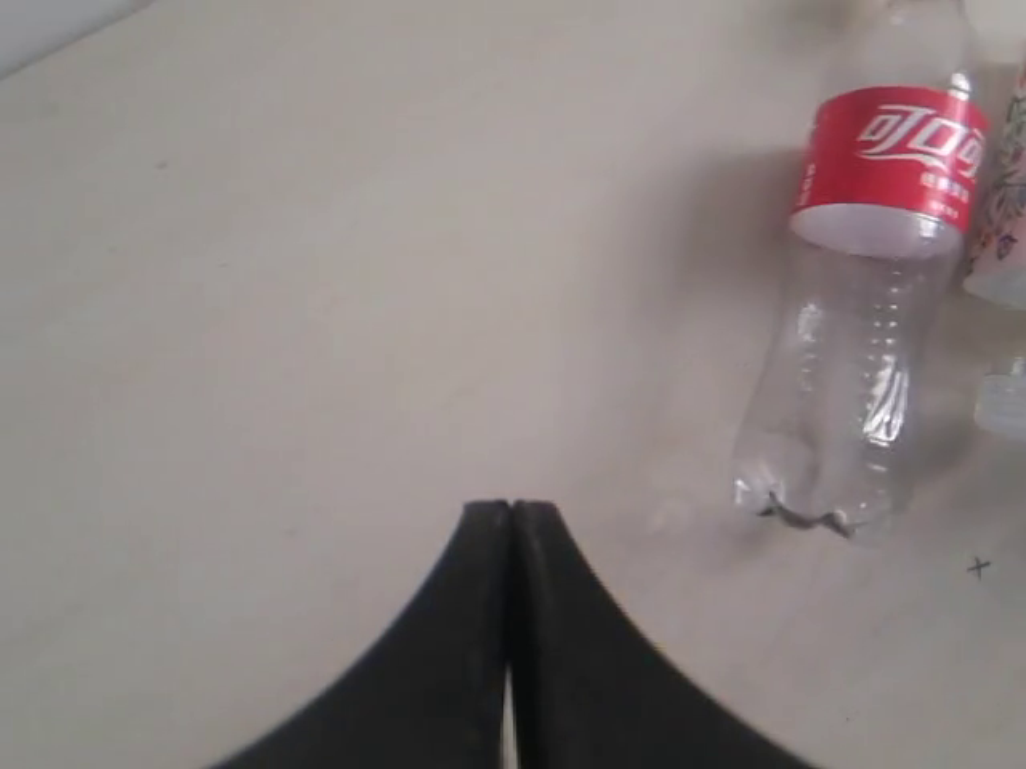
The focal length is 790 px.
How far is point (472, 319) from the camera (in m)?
0.333
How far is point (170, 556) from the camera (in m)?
0.320
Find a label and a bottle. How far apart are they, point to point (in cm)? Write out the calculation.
Label: pixel (892, 144), depth: about 28.3 cm
Bottle: pixel (824, 452), depth: about 28.6 cm
Gap across the image: about 11.2 cm
Depth gap = 28.6 - 28.3 = 0.3 cm
Distance = sqrt(gap across the image^2 + depth gap^2) = sqrt(11.2^2 + 0.3^2) = 11.2 cm
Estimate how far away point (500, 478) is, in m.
0.326
